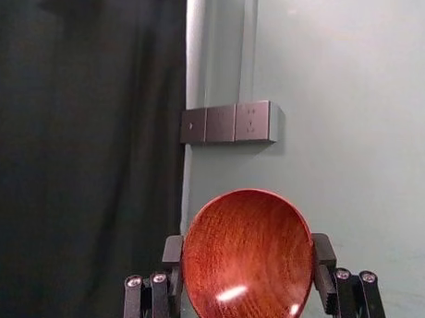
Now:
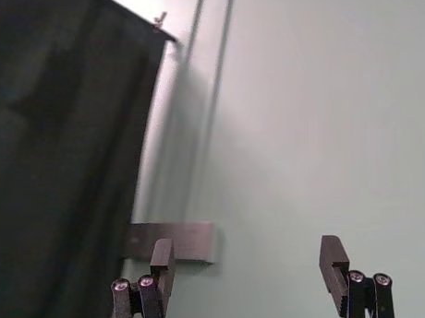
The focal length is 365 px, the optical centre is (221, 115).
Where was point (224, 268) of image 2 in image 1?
[288, 147]
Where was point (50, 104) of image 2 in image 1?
out of view
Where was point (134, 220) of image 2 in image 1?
[188, 106]
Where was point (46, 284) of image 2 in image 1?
[114, 172]
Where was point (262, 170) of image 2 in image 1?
[323, 39]
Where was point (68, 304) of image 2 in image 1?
[138, 188]
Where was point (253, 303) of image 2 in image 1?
[321, 176]
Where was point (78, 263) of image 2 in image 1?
[141, 151]
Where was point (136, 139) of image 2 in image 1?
[176, 21]
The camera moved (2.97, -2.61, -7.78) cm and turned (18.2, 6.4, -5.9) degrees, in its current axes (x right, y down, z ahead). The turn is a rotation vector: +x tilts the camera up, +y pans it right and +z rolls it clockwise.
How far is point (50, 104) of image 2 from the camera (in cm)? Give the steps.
In image 1: out of view, so can't triangulate
Depth: about 92.3 cm
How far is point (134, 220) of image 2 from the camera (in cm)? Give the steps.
In image 1: (188, 106)
Lens distortion: small
With the camera's turn undone = (188, 106) rotated by (-18.2, -6.4, 5.9) degrees = (139, 220)
Disparity in x = 139 - 134 = 5 px, too small to triangulate
Depth: about 96.4 cm
